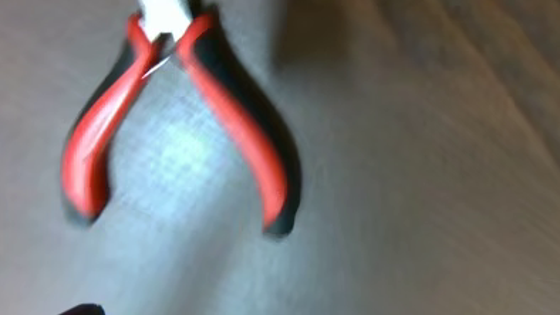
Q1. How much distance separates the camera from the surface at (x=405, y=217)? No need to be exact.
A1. 17 cm

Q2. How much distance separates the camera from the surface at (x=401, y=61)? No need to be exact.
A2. 15 cm

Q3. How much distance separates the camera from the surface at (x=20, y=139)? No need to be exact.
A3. 18 cm

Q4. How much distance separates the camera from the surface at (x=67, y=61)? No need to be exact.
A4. 16 cm

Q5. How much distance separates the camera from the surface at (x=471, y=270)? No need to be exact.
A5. 18 cm

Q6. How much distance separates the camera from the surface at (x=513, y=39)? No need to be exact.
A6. 14 cm

